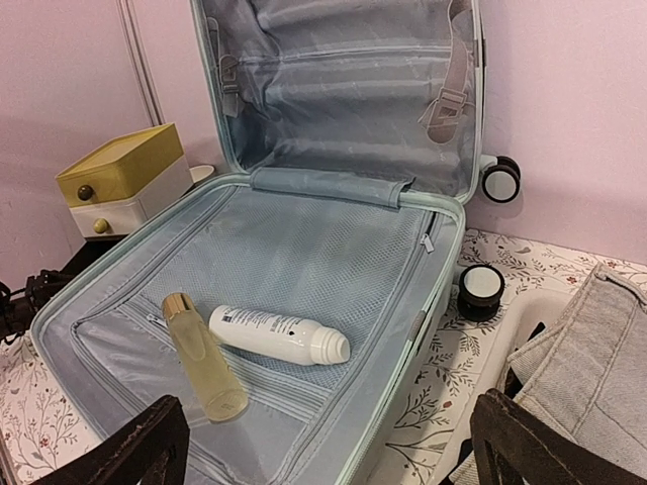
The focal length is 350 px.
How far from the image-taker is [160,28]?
2.099 ft

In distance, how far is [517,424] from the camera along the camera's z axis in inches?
2.69

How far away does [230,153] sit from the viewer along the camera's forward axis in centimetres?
58.6

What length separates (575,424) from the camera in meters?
0.130

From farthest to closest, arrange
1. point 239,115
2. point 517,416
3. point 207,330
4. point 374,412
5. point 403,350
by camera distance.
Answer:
point 239,115
point 207,330
point 403,350
point 374,412
point 517,416

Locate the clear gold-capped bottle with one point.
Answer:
[202, 359]

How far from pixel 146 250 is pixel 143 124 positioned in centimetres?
52.6

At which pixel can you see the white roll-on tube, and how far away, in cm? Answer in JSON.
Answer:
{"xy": [279, 336], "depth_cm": 30.3}

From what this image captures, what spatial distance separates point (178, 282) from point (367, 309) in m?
0.252

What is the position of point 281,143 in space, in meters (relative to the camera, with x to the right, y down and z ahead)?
(-0.086, -0.186, 0.643)

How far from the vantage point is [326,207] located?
0.469 m

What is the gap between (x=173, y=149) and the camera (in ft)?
2.060

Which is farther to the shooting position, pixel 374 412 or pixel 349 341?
pixel 349 341

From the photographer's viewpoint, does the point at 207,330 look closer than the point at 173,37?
Yes

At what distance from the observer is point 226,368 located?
1.003ft

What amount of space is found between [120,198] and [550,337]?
24.02 inches

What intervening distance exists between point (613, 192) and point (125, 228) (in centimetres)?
79.7

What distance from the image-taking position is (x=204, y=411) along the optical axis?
27.5 cm

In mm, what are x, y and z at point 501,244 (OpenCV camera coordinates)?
(278, 6, 495)
